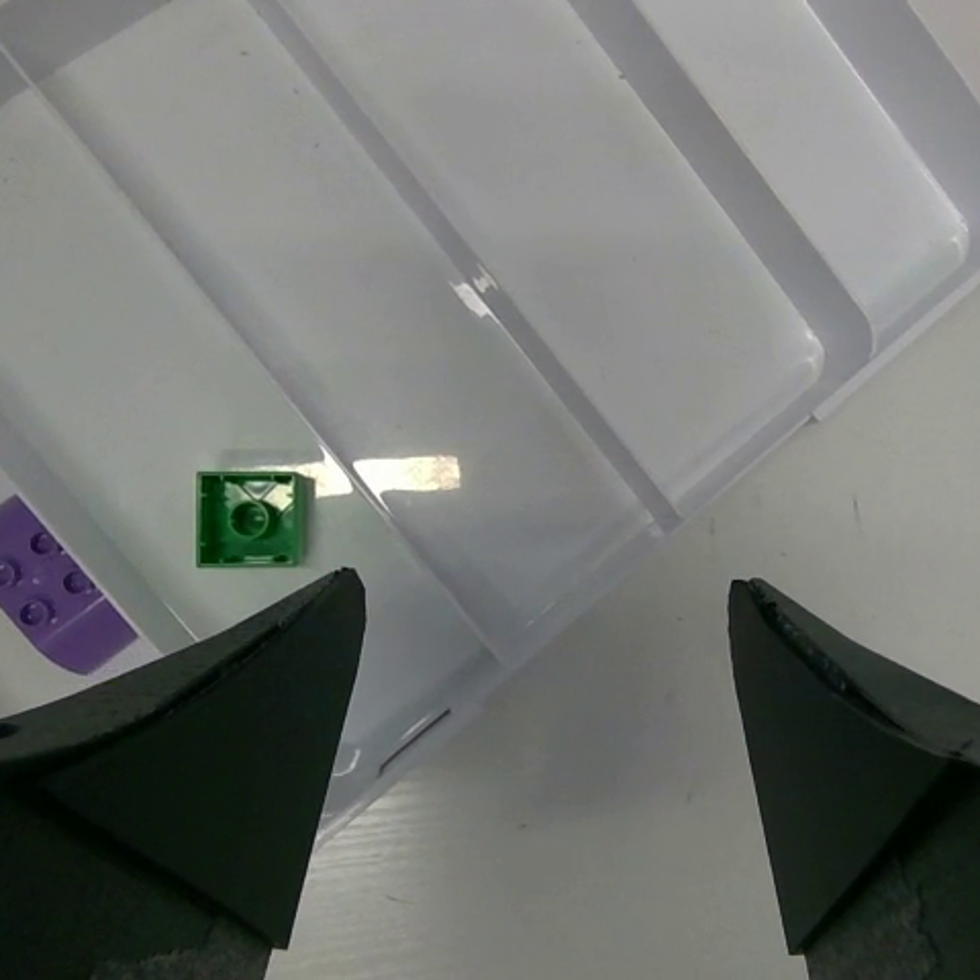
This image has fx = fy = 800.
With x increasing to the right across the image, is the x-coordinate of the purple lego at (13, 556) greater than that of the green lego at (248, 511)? No.
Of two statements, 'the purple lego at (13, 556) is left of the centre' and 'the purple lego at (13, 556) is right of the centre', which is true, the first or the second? The first.
